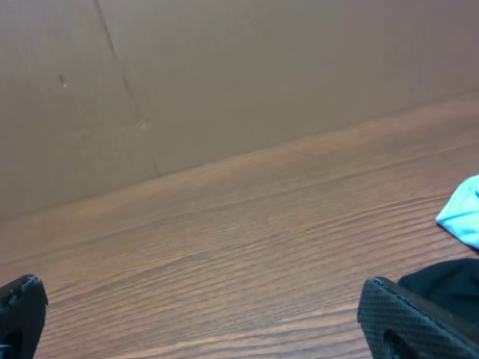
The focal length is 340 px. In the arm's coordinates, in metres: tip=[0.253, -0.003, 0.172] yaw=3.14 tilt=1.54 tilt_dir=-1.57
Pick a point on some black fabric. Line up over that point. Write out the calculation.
Black fabric: pixel (474, 286)
Where the gripper would land: below the image
Gap right in the image ≈ 0.167 m
Gap up in the image ≈ 0.122 m
Image right, in the arm's axes = (cos(yaw), sin(yaw)) = (cos(3.14), sin(3.14)) = (-1.000, 0.002)
Image up, in the arm's axes = (-sin(yaw), cos(yaw)) = (-0.002, -1.000)
Move = gap right × image right + gap up × image up = 0.167 × (-1.000, 0.002) + 0.122 × (-0.002, -1.000) = (-0.167, -0.122) m
New position = tip + move = (0.253, -0.003) + (-0.167, -0.122) = (0.086, -0.125) m
Length of the move = √((-0.167)² + (-0.122)²) = 0.207 m
Lined up before the move (within 0.02 m)? 0.207 ≥ 0.02, so no
